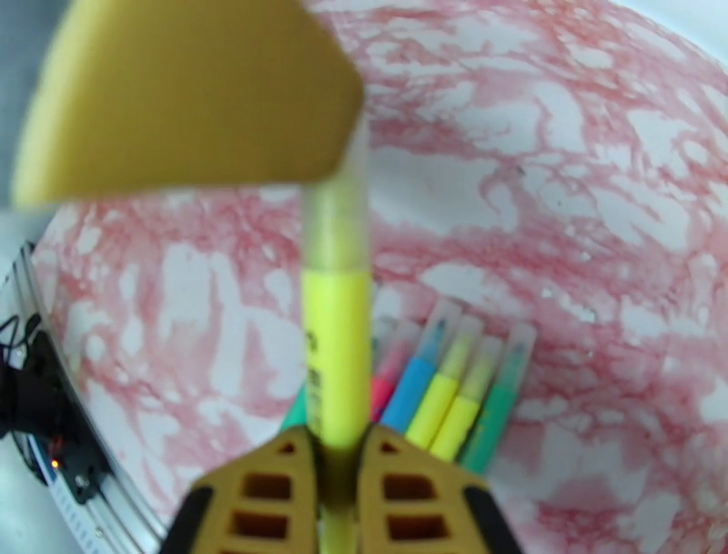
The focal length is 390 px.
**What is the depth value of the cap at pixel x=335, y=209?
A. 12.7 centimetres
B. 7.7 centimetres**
B

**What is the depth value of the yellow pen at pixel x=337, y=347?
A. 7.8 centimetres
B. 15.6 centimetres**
A

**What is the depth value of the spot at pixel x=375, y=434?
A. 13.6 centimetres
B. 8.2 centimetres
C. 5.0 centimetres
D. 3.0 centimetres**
B

